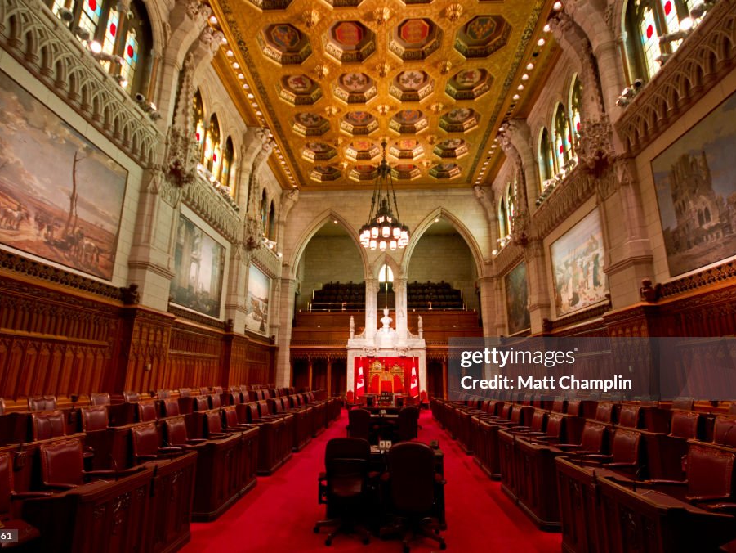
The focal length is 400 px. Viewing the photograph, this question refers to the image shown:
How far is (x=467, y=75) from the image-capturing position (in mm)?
13764

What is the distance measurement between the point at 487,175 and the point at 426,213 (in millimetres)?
3494

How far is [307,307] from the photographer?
86.2ft

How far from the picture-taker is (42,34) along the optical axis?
6426mm

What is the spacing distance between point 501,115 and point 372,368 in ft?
40.9

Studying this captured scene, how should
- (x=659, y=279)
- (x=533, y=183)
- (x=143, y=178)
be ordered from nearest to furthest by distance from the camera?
(x=659, y=279) → (x=143, y=178) → (x=533, y=183)

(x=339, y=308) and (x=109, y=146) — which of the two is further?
(x=339, y=308)

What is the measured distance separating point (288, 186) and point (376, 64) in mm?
9142

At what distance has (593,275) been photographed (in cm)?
1019

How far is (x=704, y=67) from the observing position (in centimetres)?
652

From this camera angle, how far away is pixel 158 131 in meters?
9.55

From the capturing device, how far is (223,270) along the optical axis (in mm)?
14030

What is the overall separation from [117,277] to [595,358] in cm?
1110

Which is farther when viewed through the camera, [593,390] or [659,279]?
[593,390]

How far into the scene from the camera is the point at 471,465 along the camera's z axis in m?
7.15

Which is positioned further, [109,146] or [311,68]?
[311,68]

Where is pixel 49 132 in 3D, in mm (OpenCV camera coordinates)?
(-5424, -2437, 6780)

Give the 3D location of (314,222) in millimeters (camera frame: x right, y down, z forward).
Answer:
(-2820, -2871, 21164)

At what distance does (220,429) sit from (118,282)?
4987 mm

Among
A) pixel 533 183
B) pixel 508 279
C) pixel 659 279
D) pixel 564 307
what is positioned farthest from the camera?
pixel 508 279

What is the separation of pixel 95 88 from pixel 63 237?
2996mm

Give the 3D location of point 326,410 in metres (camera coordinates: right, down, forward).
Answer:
(-1.26, 4.03, 12.02)

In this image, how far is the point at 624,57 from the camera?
29.4 ft
